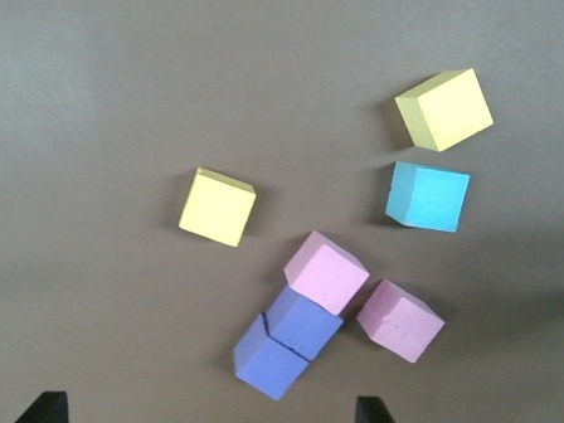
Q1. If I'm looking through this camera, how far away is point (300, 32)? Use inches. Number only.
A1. 20.7

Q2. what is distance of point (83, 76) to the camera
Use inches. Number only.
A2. 20.0

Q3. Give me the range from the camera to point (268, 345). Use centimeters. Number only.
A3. 53.3

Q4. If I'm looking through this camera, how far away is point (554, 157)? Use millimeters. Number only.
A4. 592

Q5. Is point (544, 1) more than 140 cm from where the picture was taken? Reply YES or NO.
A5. NO

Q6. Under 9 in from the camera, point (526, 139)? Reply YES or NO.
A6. NO

